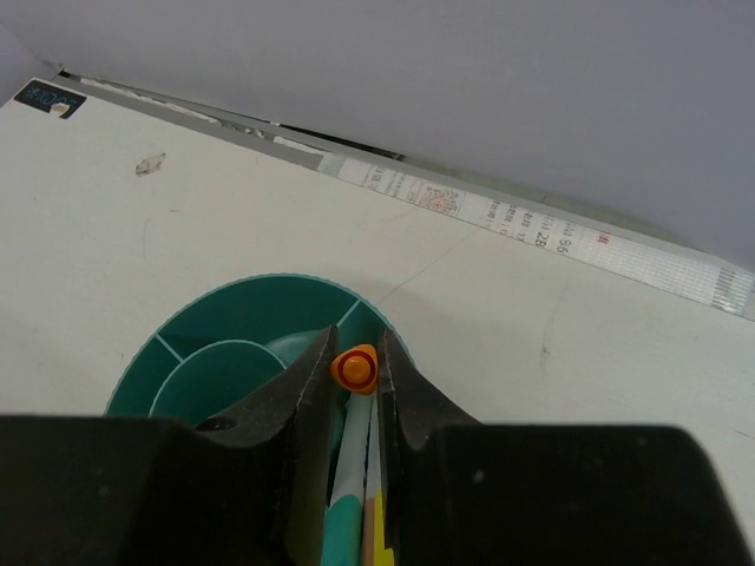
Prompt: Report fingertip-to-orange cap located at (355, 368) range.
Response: 3.0 cm

